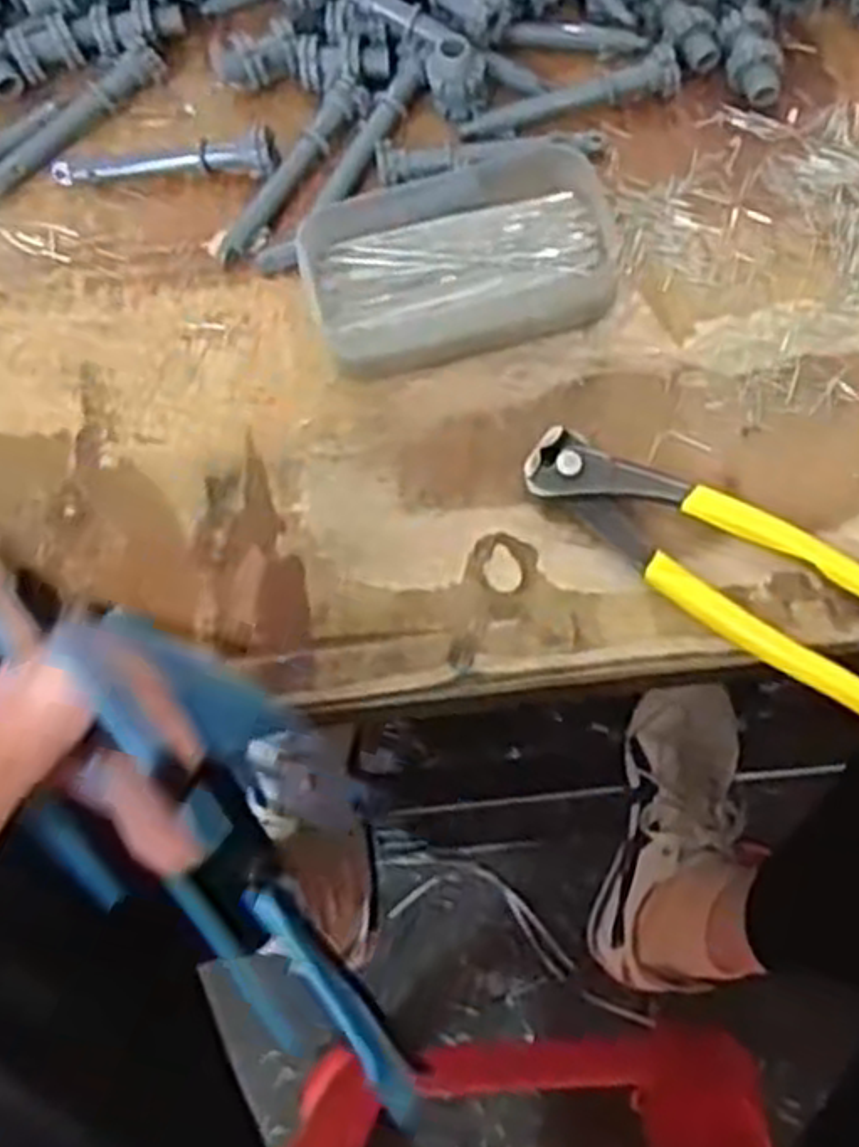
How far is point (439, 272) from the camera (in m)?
0.443
